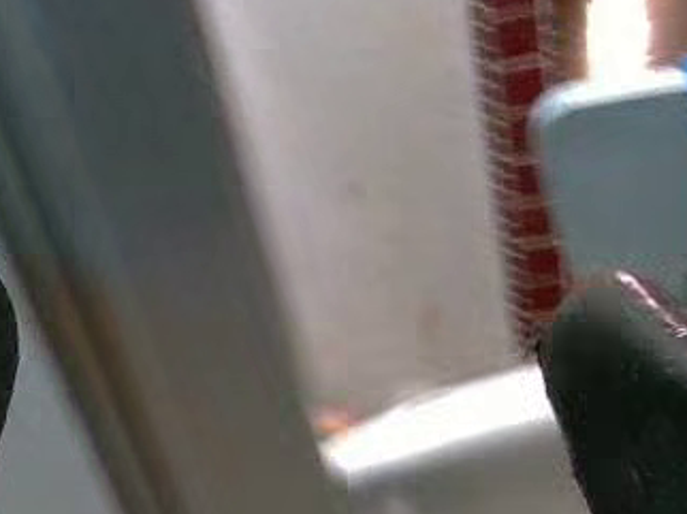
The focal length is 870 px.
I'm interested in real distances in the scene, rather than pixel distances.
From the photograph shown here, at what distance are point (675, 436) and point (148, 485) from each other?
0.072m

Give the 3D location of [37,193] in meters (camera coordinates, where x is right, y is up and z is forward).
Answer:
(-0.037, 0.008, 0.100)

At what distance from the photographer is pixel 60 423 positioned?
0.366 feet

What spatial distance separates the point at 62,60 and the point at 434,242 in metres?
0.862

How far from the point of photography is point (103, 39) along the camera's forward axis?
0.104 meters

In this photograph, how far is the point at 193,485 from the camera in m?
0.126

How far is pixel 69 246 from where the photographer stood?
0.103 meters

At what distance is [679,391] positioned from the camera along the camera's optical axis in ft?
0.261

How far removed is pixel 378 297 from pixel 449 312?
3.14 inches

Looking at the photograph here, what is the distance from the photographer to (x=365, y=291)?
998 millimetres

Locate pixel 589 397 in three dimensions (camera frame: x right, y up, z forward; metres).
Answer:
(0.025, -0.015, 0.094)

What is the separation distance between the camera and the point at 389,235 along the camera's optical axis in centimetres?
95.6

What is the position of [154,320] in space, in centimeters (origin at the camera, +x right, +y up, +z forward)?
(-2.6, -0.9, 11.5)

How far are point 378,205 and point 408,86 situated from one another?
13.4cm

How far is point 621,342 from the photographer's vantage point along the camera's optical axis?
0.090m

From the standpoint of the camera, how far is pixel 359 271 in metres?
0.988
